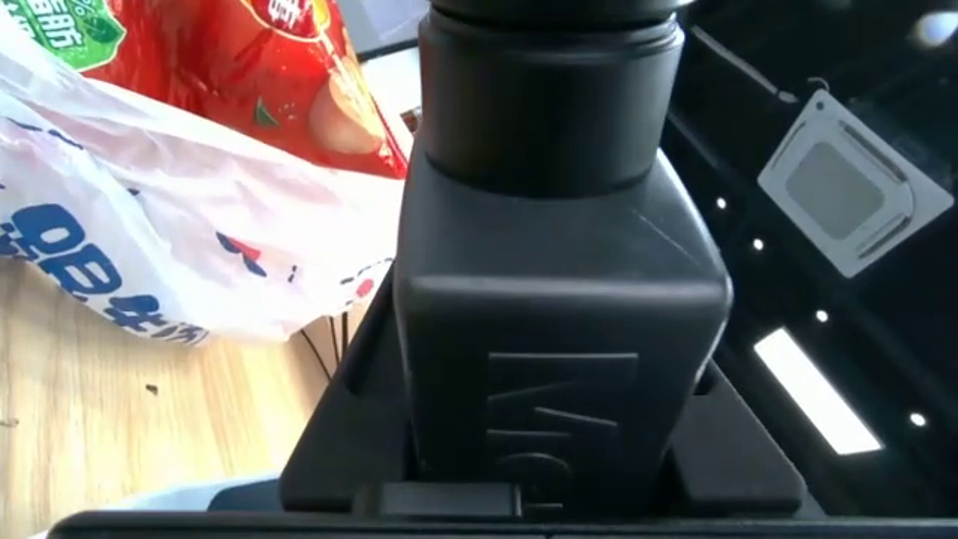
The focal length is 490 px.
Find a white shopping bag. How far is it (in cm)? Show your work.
Pixel: (201, 234)
Endpoints: (114, 321), (202, 119)
Span in the image = √((202 − 114)² + (321 − 119)²) = 220 px
Real span ≈ 7.2 cm
Distance from the camera = focal length × real span / span in the image = 490 × 7.2 / 220 = 16.0 cm
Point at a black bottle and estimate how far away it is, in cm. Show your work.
Pixel: (563, 286)
Endpoints: (398, 257), (719, 257)
Span in the image = 719 − 398 = 321 px
Real span ≈ 3.8 cm
Distance from the camera = focal length × real span / span in the image = 490 × 3.8 / 321 = 5.8 cm
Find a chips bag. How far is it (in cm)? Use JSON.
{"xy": [247, 60], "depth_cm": 20.1}
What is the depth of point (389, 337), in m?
0.09
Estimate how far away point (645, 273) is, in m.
0.06
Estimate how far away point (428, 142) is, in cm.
6.8
